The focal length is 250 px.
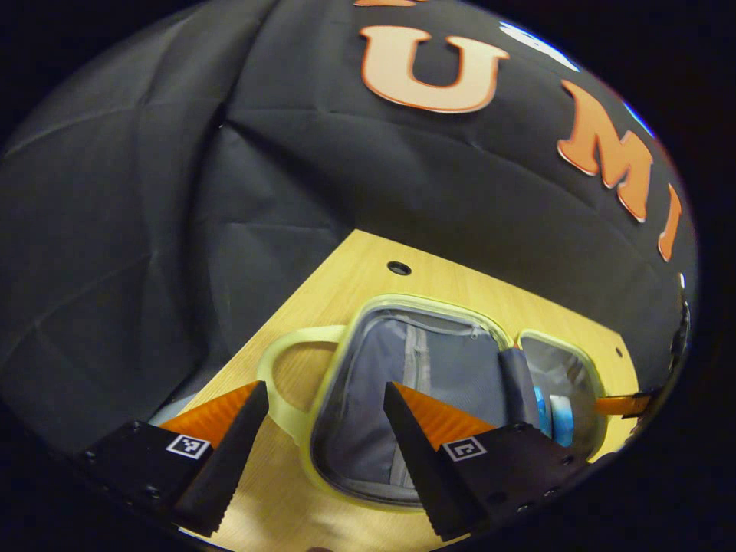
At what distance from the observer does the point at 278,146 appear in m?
0.55

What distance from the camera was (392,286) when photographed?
0.49 metres

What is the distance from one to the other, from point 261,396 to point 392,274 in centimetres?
43.4

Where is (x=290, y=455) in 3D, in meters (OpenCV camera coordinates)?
(-0.061, 0.183, 0.156)

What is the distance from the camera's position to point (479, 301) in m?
0.52

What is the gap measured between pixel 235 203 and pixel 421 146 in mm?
535

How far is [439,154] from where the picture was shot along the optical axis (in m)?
0.48

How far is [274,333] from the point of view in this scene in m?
0.29

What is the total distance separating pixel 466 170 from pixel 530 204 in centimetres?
18.0

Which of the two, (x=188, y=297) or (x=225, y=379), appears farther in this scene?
(x=188, y=297)

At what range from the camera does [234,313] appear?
0.74m

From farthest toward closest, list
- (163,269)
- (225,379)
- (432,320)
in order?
1. (163,269)
2. (432,320)
3. (225,379)

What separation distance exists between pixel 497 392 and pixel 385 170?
55.9 cm

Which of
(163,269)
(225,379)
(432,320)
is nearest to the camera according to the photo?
(225,379)

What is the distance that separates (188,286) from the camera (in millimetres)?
593

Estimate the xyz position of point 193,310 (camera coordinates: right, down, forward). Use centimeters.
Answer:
(-56.1, 13.0, 64.2)

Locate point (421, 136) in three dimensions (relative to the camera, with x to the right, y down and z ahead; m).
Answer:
(0.136, -0.358, 0.470)

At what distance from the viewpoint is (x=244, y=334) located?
0.78 metres

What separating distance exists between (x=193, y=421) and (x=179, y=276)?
0.67 m

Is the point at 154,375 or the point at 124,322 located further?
the point at 154,375

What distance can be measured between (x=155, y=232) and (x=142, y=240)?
43 millimetres

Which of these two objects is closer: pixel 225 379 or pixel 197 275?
pixel 225 379

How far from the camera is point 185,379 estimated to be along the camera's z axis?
0.69 metres
